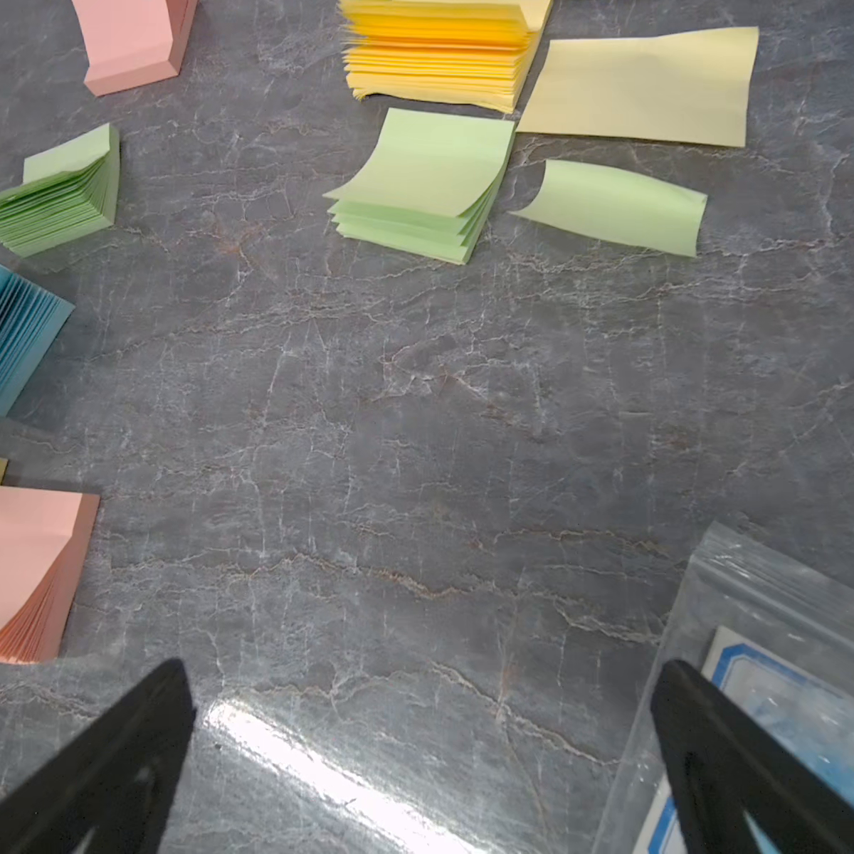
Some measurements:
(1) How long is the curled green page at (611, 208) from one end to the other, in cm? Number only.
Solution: 7.7
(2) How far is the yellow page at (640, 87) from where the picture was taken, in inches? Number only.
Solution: 9.8
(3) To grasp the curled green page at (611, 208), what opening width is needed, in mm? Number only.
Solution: 35
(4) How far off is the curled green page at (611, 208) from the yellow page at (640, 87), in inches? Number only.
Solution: 2.8
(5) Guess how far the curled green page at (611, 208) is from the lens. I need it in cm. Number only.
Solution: 23.2
